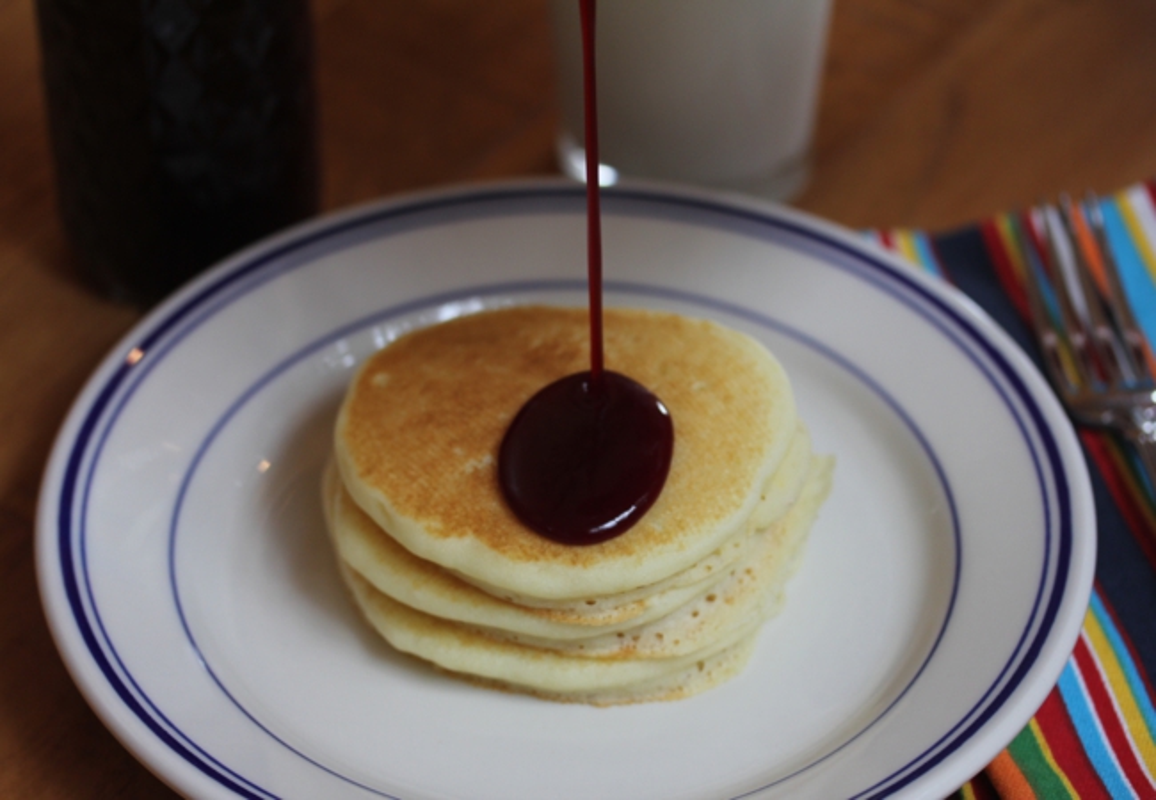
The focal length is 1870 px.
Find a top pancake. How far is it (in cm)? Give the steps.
Location: (473, 404)
Opposite edges: (335, 450), (794, 432)
Size in pixels = √((794 - 335)² + (450 - 432)²) = 459 px
Real size ≈ 10.5 cm
Distance = focal length · real size / size in pixels = 1870 · 10.5 / 459 = 42.8 cm
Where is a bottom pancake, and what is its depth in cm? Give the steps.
Location: (610, 653)
Opposite edges: (393, 646), (781, 603)
Size in pixels = √((781 - 393)² + (646 - 603)²) = 390 px
Real size ≈ 8.6 cm
Distance = focal length · real size / size in pixels = 1870 · 8.6 / 390 = 41.2 cm
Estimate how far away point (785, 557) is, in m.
0.43
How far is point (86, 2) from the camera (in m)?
0.46
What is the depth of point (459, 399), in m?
0.44
